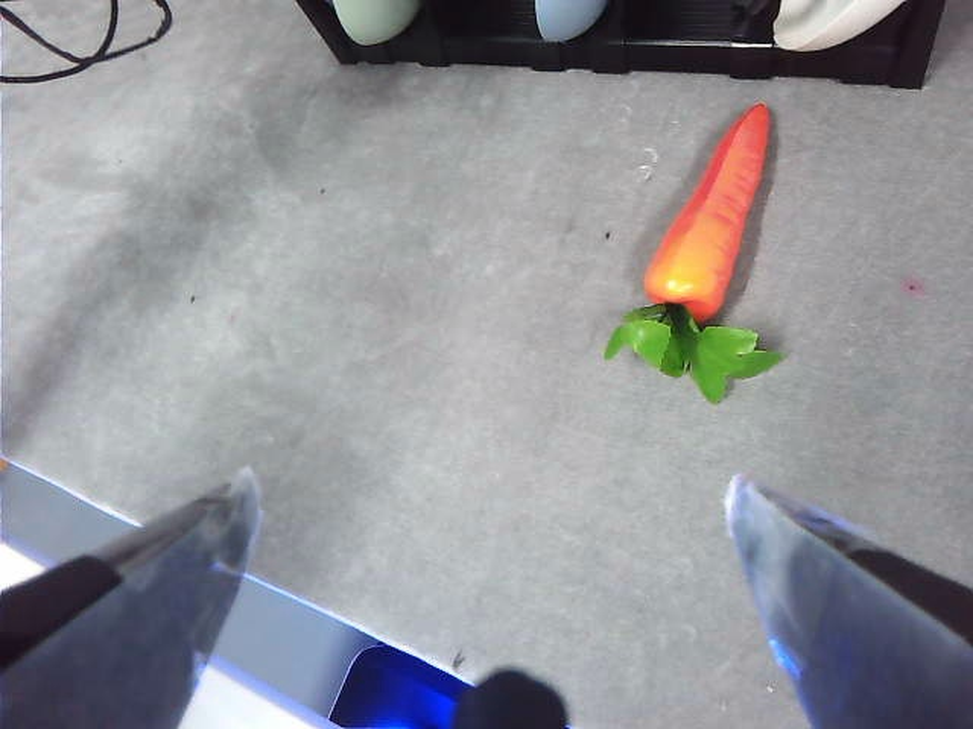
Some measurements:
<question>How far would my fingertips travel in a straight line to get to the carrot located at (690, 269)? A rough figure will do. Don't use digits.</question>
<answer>Twenty-four centimetres</answer>
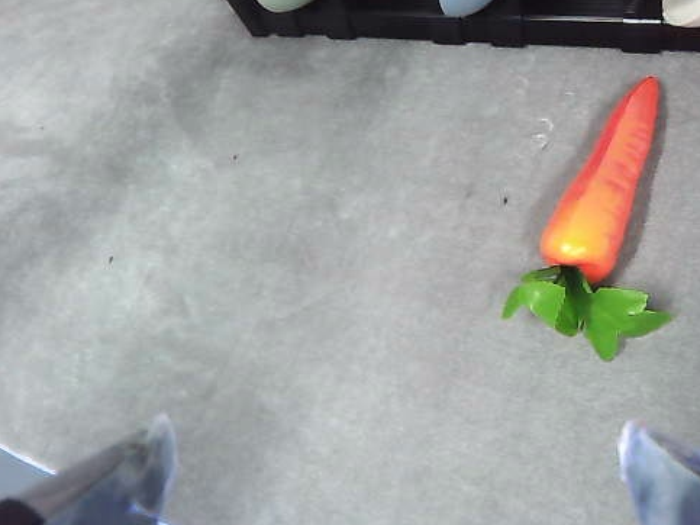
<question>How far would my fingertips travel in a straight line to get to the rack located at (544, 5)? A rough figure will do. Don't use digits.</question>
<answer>Thirty-nine centimetres</answer>
